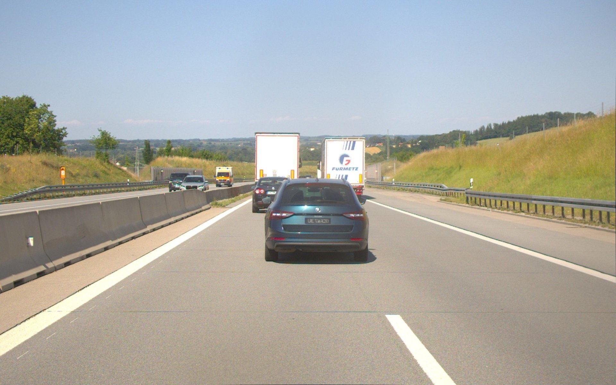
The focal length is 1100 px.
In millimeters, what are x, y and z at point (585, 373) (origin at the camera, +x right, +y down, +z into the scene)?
(2170, 1424, 8528)

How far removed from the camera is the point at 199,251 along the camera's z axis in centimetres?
2184

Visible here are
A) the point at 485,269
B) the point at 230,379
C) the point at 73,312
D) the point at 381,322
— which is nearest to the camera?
the point at 230,379

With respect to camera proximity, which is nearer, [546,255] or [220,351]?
[220,351]

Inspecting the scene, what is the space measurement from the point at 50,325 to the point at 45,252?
20.7 feet

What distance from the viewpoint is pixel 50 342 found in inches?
393

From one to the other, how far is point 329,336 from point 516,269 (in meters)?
8.19

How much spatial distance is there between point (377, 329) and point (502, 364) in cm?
230

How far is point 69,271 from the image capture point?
1775 cm

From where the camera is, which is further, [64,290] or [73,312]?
[64,290]

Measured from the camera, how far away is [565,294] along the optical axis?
46.9ft

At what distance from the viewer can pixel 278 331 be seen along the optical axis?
35.1 feet

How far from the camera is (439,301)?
1349 cm

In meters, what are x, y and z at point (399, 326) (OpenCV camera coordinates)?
(0.95, 1.38, 11.07)

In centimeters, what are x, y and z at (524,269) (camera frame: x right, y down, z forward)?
(356, 131, 1794)

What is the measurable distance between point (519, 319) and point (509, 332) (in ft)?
3.39

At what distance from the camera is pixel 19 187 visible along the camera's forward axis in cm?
7911

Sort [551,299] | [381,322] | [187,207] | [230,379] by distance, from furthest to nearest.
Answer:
[187,207], [551,299], [381,322], [230,379]

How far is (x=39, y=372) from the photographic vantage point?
850 cm

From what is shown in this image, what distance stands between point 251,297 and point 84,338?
3.69m

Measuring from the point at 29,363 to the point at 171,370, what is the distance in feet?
4.11

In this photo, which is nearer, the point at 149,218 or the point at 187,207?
the point at 149,218

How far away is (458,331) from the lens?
1078 cm
